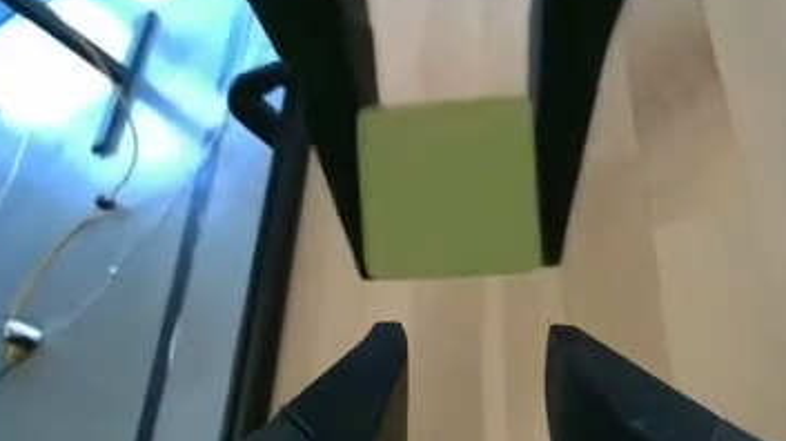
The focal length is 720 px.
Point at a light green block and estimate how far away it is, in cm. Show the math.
Location: (444, 150)
Opposite edges: (443, 102), (454, 276)
Size in the image = √((454 - 443)² + (276 - 102)²) = 174 px
True size ≈ 3.1 cm
Depth = focal length × true size / size in the image = 720 × 3.1 / 174 = 12.8 cm
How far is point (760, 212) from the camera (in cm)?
32.9
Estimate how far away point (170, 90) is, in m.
2.642
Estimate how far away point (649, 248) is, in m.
0.351
